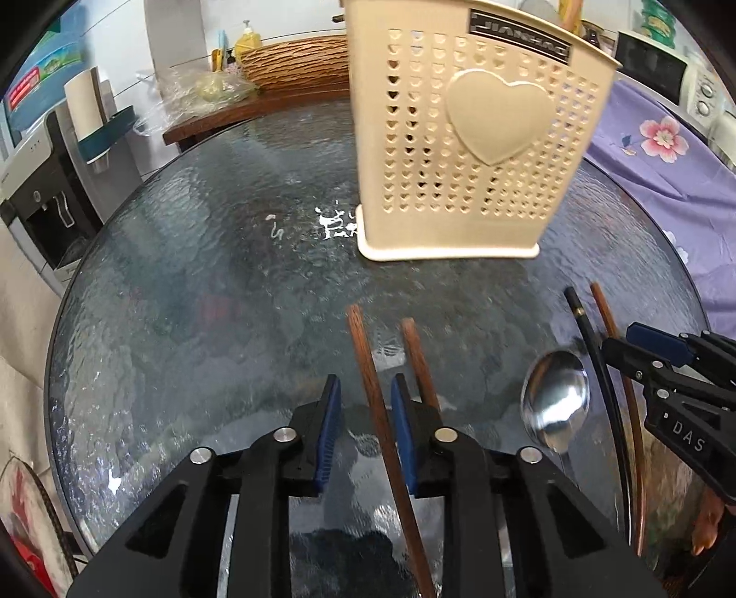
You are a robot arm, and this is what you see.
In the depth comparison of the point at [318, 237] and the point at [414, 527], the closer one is the point at [414, 527].
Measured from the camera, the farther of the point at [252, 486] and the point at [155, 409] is the point at [155, 409].
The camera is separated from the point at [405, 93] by 9.1 centimeters.
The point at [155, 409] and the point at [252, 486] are 11.9 centimeters apart.
